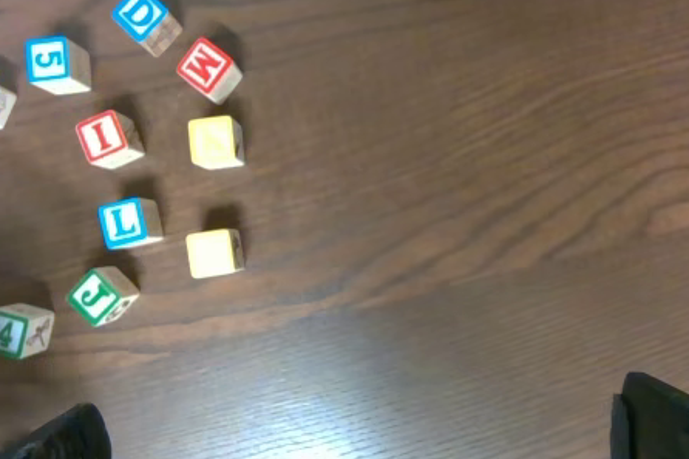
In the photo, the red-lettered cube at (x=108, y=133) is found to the left of the gripper.
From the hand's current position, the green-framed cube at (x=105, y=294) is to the left.
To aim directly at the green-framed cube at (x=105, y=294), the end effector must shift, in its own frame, down.
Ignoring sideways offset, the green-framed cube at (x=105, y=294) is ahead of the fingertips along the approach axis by 232 mm.
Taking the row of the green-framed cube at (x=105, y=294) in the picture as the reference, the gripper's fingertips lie below it.
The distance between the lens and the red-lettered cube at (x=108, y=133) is 349 mm.
